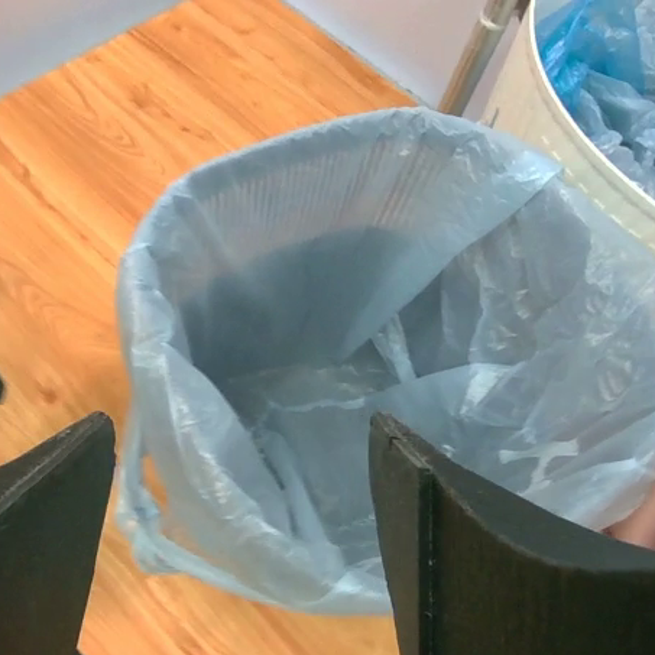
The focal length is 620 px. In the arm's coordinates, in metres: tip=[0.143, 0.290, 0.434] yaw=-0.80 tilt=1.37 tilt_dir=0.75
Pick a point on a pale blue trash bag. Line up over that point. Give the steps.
Pale blue trash bag: at (375, 268)
Going straight down, the gripper lands at: (219, 547)
Offset right in the image ≈ 0.109 m
Offset up in the image ≈ 0.212 m
Image right, in the arm's axes = (cos(yaw), sin(yaw)) = (cos(-0.80), sin(-0.80)) = (0.697, -0.717)
Image up, in the arm's axes = (-sin(yaw), cos(yaw)) = (0.717, 0.697)
Move = offset right × image right + offset up × image up = 0.109 × (0.697, -0.717) + 0.212 × (0.717, 0.697) = (0.228, 0.070) m
Goal = tip + move = (0.143, 0.290) + (0.228, 0.070) = (0.371, 0.360) m
Distance to move = √(0.228² + 0.070²) = 0.239 m
Lined up already (within 0.02 m)? 0.239 ≥ 0.02, so no
